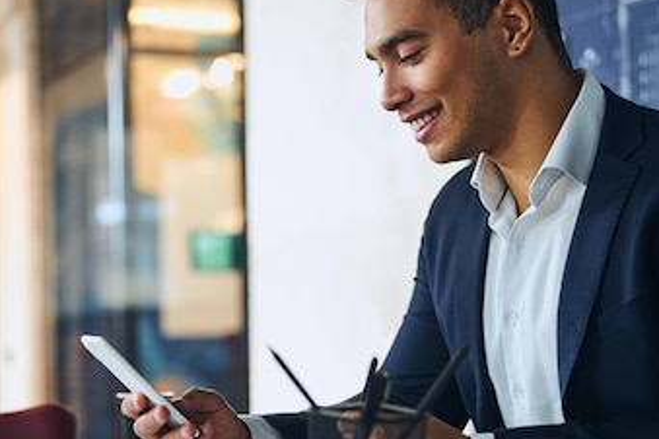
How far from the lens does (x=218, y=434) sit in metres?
1.63

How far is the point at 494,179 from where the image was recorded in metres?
2.08

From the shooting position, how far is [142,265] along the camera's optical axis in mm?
8318

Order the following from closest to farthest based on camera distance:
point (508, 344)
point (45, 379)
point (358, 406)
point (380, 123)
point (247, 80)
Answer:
point (358, 406) < point (508, 344) < point (380, 123) < point (247, 80) < point (45, 379)

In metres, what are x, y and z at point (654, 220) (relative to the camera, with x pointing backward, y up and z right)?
(-1.77, 0.00, 0.42)

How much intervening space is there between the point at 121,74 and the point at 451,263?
614cm

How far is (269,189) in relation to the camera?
4.51 meters

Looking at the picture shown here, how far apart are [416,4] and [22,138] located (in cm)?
639

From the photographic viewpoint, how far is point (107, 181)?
26.5ft

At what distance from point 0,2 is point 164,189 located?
5.02 ft

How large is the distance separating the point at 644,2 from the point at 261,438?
169cm

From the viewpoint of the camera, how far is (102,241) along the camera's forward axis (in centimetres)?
813

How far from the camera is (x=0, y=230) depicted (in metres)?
8.27

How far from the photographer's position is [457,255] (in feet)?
6.68

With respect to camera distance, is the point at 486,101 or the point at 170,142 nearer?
the point at 486,101

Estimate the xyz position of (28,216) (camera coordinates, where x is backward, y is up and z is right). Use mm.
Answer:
(-8043, 20, -1803)

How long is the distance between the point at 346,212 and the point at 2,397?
182 inches

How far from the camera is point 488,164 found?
2101 millimetres

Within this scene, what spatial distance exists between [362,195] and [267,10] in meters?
0.89

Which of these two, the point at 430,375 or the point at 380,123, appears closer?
the point at 430,375

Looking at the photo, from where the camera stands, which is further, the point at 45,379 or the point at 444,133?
the point at 45,379

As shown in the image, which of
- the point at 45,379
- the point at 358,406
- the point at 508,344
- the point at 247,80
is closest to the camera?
the point at 358,406

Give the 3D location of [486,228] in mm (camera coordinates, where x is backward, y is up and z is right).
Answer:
(-2014, -13, 231)
